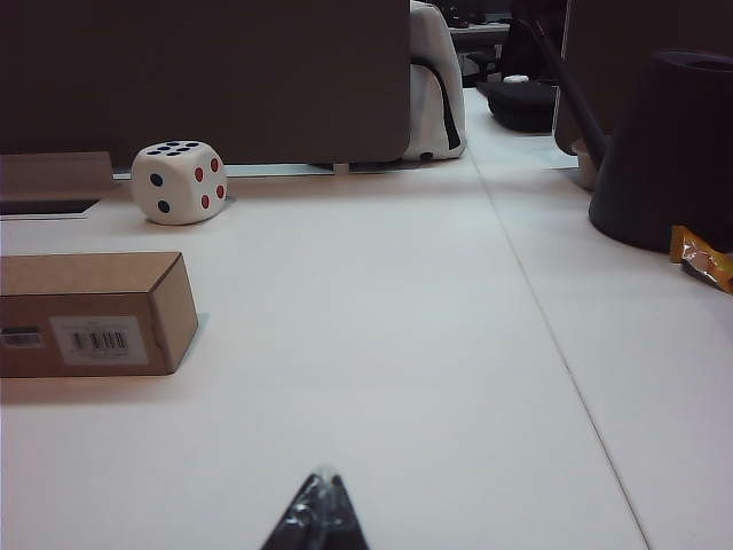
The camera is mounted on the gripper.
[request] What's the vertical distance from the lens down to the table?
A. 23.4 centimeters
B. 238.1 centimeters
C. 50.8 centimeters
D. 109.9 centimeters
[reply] A. 23.4 centimeters
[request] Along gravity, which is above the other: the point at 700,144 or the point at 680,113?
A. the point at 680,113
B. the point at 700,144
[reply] A. the point at 680,113
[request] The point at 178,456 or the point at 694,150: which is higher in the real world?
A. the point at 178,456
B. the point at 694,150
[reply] B. the point at 694,150
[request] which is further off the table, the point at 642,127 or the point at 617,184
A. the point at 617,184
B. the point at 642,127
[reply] B. the point at 642,127
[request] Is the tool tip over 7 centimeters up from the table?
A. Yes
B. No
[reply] A. Yes
